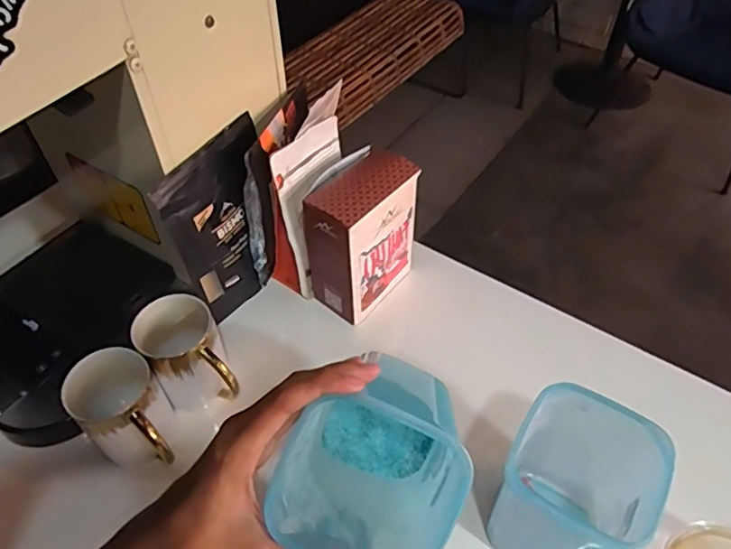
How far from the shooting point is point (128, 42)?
0.40 metres

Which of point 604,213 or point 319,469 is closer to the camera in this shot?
point 319,469

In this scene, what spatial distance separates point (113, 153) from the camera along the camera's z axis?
796 mm

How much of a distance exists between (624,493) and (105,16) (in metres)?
0.50

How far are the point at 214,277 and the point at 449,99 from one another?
1852mm

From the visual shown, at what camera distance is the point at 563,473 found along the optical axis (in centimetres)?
49.4

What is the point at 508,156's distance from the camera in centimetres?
203.1

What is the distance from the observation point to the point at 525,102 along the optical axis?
2.26 metres

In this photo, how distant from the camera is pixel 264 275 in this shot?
0.64m

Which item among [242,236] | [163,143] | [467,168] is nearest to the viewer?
[163,143]

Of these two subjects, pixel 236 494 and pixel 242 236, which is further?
pixel 242 236

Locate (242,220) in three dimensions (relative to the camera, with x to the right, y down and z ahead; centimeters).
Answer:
(-12.5, -5.5, 57.1)

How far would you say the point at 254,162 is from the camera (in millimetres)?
513

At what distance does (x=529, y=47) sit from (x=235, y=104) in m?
2.02

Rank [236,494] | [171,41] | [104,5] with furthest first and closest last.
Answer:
[171,41]
[104,5]
[236,494]

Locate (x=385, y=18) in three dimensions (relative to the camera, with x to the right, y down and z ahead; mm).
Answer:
(71, -891, 1953)

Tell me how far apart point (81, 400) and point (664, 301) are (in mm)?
1640

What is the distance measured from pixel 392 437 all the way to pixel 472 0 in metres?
2.16

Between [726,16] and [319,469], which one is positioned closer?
[319,469]

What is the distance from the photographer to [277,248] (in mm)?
605

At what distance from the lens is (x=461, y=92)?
88.16 inches

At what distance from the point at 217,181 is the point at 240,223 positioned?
2.39 inches

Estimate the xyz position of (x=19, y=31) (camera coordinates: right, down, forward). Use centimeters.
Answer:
(-20.5, -14.4, 33.3)
